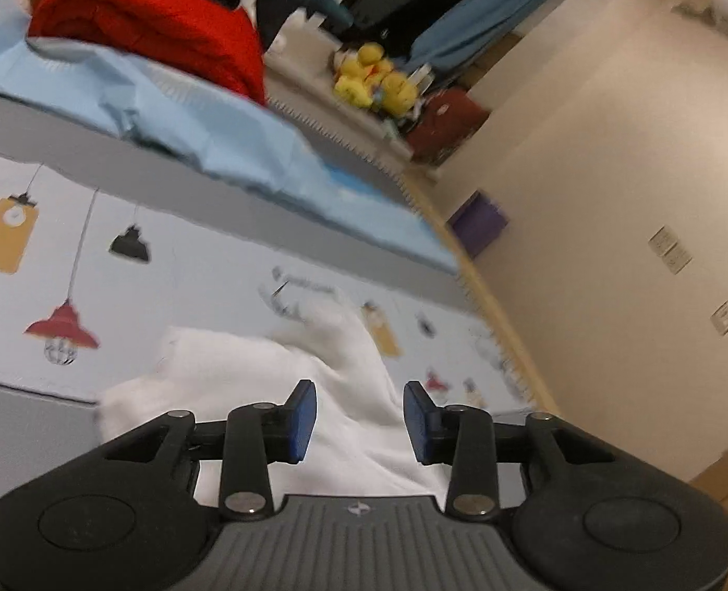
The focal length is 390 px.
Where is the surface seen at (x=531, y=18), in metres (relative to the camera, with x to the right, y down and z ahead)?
(0.935, -1.542, 1.603)

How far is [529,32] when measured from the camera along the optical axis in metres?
1.471

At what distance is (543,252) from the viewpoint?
1.437m

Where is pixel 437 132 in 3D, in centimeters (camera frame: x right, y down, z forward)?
(30.8, -68.4, 151.1)

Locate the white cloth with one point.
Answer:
(248,380)

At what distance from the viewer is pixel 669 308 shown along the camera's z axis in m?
1.043

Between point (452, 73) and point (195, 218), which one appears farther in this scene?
point (452, 73)

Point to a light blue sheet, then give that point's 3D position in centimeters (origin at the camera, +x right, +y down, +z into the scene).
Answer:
(216, 130), at (-28.2, -31.6, 65.6)

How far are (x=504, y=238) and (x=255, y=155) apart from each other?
1.177m

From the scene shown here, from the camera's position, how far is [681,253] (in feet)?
3.387

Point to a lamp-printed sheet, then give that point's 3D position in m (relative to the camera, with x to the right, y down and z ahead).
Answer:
(174, 271), at (-0.246, -0.032, 0.464)

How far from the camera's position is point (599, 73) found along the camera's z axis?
4.309 feet

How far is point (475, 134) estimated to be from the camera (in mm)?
1546

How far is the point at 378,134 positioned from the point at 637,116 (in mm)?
1118

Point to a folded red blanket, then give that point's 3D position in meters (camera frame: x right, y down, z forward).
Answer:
(164, 20), at (-0.352, -0.486, 0.487)

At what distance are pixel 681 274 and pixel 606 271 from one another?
308 mm

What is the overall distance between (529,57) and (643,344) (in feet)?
4.462

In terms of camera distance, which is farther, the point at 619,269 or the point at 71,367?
the point at 619,269

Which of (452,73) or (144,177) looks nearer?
(144,177)

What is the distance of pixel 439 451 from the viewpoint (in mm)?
96

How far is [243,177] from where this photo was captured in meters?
0.700
